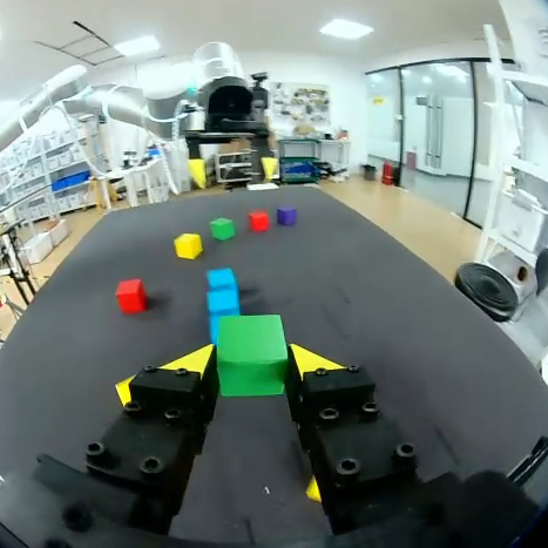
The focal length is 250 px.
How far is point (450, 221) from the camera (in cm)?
251.5
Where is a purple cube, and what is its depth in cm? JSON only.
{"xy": [285, 214], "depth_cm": 48.9}
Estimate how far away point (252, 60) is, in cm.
350.7
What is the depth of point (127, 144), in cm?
362.1
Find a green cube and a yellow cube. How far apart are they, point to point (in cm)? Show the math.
Green cube: pixel (251, 347), depth ≈ 9.8 cm
Yellow cube: pixel (189, 248), depth ≈ 38.8 cm
Difference across the image ≈ 12.2 cm
Depth difference = 38.8 − 9.8 = 29.0 cm
Total distance = √(difference across the image² + depth difference²) = √(12.2² + 29.0²) = 31.5 cm
